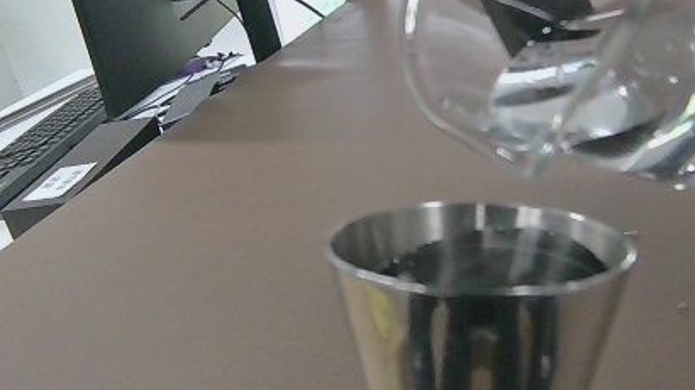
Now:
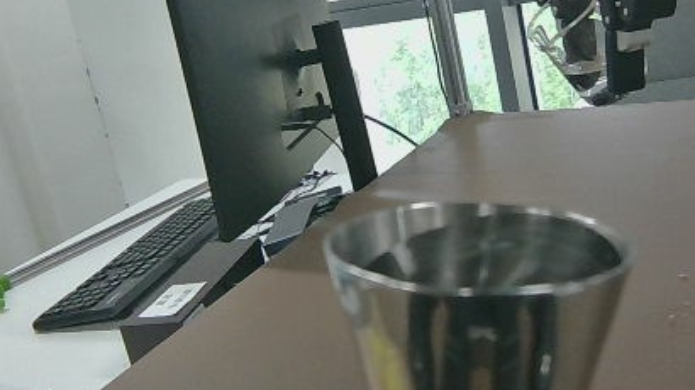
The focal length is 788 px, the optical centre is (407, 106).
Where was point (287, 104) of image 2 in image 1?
out of view
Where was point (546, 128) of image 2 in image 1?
out of view
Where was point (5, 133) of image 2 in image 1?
out of view
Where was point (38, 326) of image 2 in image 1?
out of view
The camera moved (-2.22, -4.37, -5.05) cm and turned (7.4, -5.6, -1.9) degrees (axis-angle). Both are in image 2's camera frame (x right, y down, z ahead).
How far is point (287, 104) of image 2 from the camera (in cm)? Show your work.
Match in image 1: out of view, so can't triangulate
Depth by eye: about 109.6 cm
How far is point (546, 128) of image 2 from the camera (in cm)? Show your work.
Match in image 1: out of view, so can't triangulate
Depth by eye: about 121.5 cm
